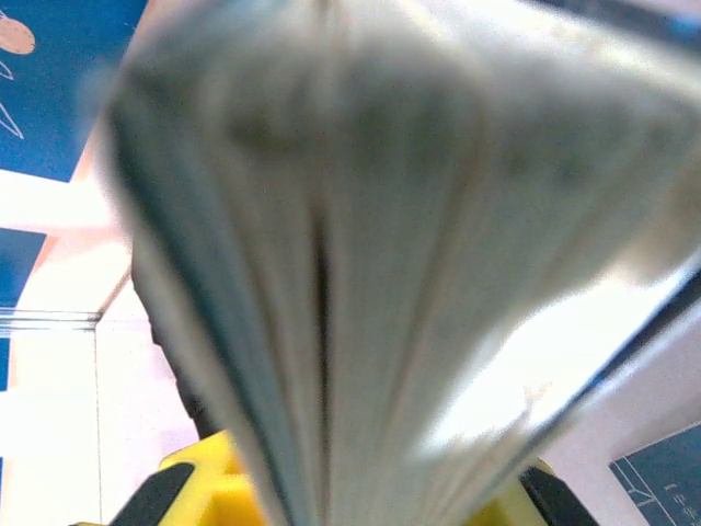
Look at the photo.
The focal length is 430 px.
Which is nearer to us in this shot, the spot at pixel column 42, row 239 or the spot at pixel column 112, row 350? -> the spot at pixel column 42, row 239
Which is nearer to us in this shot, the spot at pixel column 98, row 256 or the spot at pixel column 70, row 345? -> the spot at pixel column 98, row 256
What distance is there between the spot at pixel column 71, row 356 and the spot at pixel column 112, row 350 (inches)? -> 5.6in
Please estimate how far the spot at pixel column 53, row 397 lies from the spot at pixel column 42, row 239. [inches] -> 12.8in
